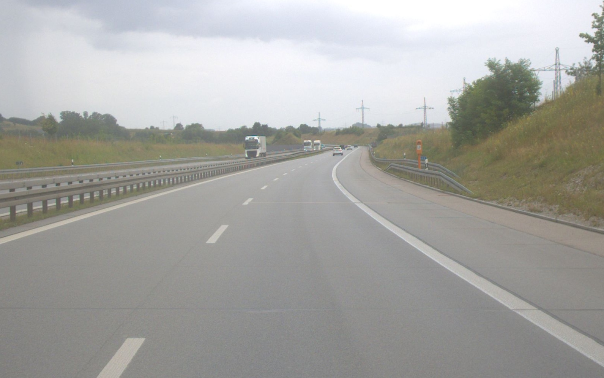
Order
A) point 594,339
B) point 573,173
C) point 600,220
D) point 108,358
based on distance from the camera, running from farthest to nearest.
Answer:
point 573,173, point 600,220, point 594,339, point 108,358

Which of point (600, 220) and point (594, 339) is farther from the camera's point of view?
point (600, 220)

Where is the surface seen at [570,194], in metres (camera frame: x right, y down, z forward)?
(7.62, 0.16, 36.86)

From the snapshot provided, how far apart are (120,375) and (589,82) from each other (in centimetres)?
7287

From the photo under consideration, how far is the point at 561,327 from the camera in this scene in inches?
462

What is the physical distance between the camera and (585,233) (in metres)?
25.6

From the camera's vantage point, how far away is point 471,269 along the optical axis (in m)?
17.5

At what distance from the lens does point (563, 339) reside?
10960 mm

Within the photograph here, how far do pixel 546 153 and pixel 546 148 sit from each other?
0.70ft

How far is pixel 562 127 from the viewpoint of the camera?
6092cm

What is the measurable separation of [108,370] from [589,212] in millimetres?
23498

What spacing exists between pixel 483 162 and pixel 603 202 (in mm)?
42044

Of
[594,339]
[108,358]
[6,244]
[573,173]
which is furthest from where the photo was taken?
[573,173]

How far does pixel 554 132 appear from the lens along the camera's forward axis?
6173 cm

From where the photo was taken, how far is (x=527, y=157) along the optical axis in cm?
6080

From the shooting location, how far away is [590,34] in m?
64.0

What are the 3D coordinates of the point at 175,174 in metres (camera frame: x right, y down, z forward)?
(-5.90, -0.65, 60.44)

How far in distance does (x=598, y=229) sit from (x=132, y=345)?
18.3m

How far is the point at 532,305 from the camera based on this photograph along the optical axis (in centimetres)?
1345

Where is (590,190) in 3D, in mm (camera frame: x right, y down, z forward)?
(7971, 40, 35892)

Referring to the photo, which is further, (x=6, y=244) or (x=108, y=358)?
(x=6, y=244)

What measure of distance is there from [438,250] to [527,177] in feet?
97.5
